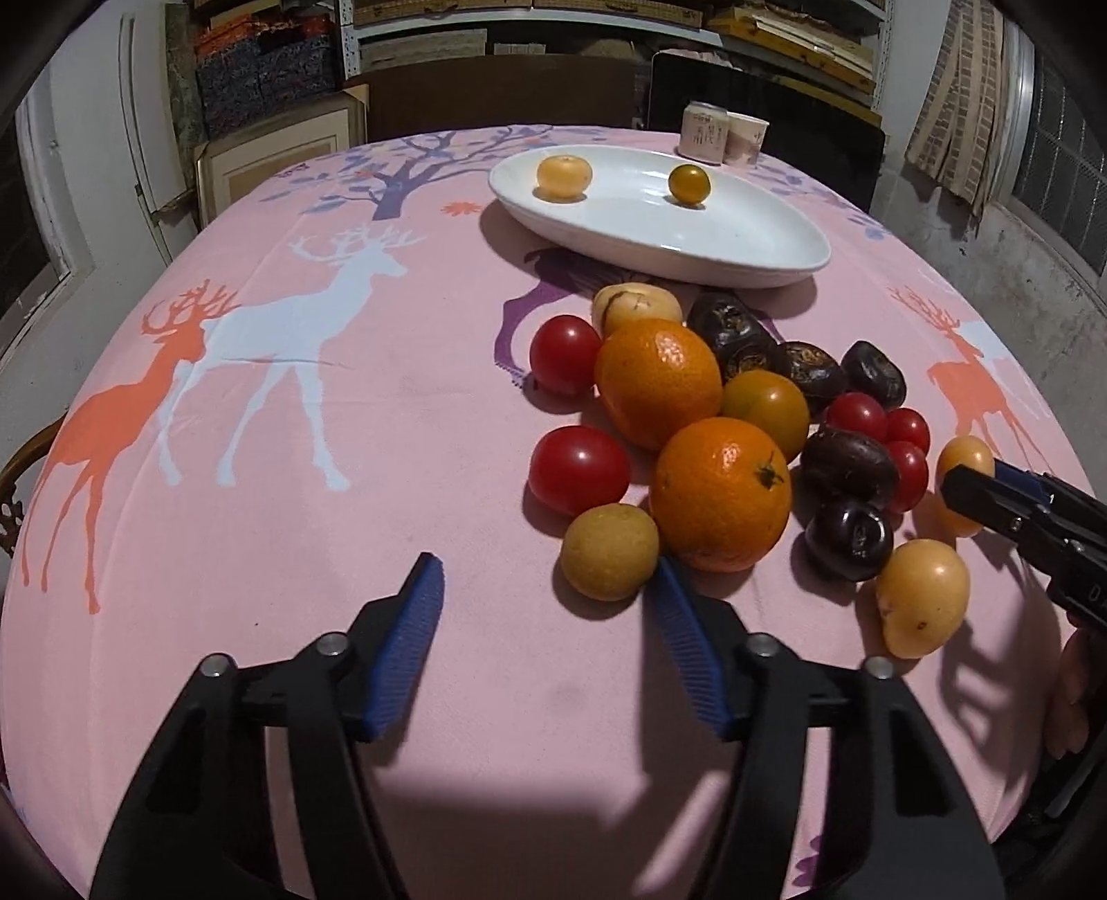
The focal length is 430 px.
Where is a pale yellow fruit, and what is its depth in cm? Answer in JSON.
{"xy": [613, 545], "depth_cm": 11.0}
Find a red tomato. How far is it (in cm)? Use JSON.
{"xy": [578, 466], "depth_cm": 12.4}
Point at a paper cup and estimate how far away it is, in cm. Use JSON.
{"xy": [747, 132], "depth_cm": 42.3}
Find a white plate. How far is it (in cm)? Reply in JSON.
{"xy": [744, 239], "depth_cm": 27.8}
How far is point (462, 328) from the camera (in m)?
0.20
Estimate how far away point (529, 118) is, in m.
1.02
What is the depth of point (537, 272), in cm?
23.2
